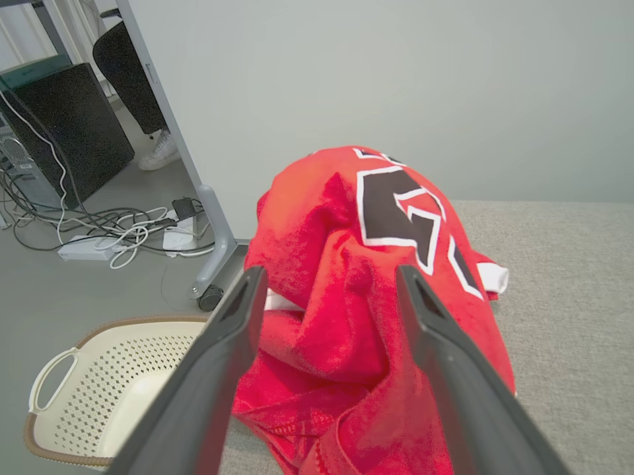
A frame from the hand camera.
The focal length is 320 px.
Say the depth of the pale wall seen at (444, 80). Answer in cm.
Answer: Approximately 52.2cm.
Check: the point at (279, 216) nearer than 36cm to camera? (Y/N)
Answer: Y.
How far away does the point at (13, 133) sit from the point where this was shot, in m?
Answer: Approximately 1.171m.
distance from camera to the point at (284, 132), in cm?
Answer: Approximately 65.3cm.
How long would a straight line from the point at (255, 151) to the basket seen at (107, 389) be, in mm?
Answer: Approximately 542mm.
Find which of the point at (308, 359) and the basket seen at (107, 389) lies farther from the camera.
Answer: The basket seen at (107, 389).
